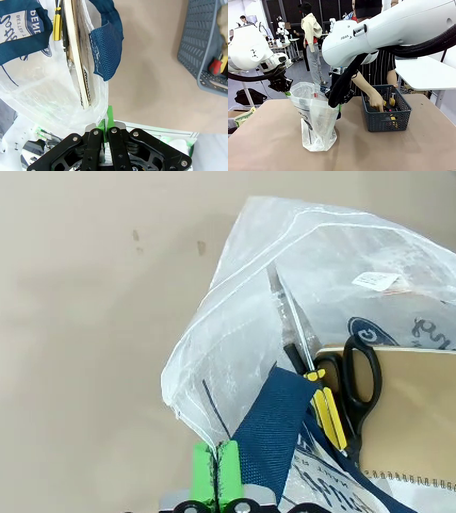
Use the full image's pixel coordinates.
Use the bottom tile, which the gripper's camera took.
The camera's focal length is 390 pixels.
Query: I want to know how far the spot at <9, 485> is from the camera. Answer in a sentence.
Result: From the viewpoint of this photo, the spot at <9, 485> is 325 mm away.
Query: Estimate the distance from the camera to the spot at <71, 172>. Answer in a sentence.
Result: By my estimate, the spot at <71, 172> is 312 mm from the camera.
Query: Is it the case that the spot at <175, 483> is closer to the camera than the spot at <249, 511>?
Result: No.
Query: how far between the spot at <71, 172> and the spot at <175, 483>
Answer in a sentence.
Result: In the real scene, the spot at <71, 172> and the spot at <175, 483> are separated by 309 mm, point to point.
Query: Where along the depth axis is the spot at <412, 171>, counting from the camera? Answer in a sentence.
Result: The estimated depth of the spot at <412, 171> from the camera is 366 mm.
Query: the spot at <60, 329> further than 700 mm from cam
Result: No.
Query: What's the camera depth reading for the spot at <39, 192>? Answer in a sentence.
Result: The range from the camera to the spot at <39, 192> is 309 mm.
